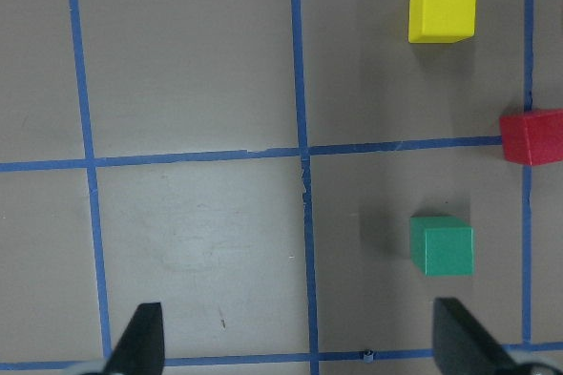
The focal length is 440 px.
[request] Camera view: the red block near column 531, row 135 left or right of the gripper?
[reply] Right
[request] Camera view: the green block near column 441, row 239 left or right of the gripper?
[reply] Right
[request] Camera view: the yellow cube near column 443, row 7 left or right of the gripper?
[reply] Right
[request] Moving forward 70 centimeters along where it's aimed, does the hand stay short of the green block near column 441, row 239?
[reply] No
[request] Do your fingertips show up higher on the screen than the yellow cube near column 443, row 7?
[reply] No
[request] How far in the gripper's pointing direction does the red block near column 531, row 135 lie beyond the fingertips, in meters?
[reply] 0.277 meters
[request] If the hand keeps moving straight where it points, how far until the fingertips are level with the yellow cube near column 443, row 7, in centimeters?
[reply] 28.3 centimeters
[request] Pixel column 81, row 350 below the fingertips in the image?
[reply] Yes
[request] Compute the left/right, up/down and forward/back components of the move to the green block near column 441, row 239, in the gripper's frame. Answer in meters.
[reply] 0.166 meters right, then 0.062 meters down, then 0.276 meters forward
